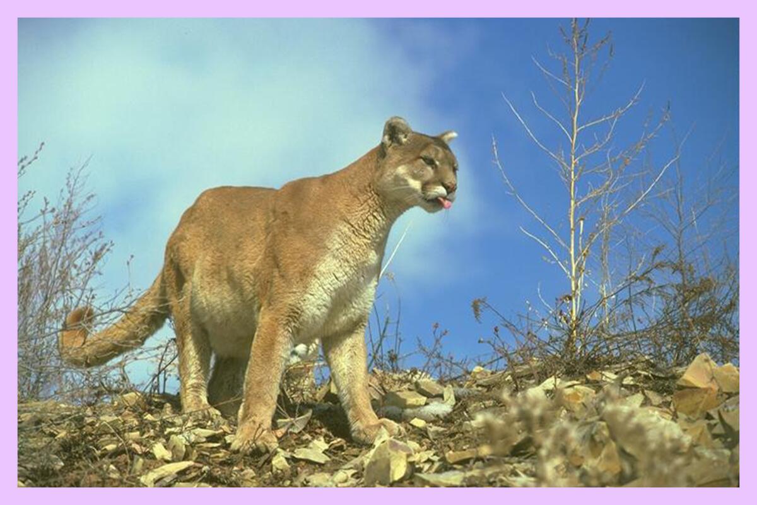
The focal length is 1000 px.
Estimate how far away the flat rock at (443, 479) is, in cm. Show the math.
Opposite edges: (415, 476), (466, 476)
Actual size ≈ 32.0 cm
Apparent size = 466 - 415 = 51 px
Depth = focal length * actual size / apparent size = 1000 * 32.0 / 51 = 627.5 cm
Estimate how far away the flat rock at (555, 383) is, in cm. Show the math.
Opposite edges: (540, 389), (577, 380)
Actual size ≈ 32.6 cm
Apparent size = sqrt((577 - 540)^2 + (389 - 380)^2) = 38 px
Depth = focal length * actual size / apparent size = 1000 * 32.6 / 38 = 857.9 cm
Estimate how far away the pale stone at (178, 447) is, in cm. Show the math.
Opposite edges: (177, 434), (177, 461)
Actual size ≈ 21.0 cm
Apparent size = 461 - 434 = 27 px
Depth = focal length * actual size / apparent size = 1000 * 21.0 / 27 = 777.8 cm
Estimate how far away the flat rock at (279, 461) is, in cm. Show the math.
Opposite edges: (279, 448), (279, 472)
Actual size ≈ 18.0 cm
Apparent size = 472 - 448 = 24 px
Depth = focal length * actual size / apparent size = 1000 * 18.0 / 24 = 750.0 cm
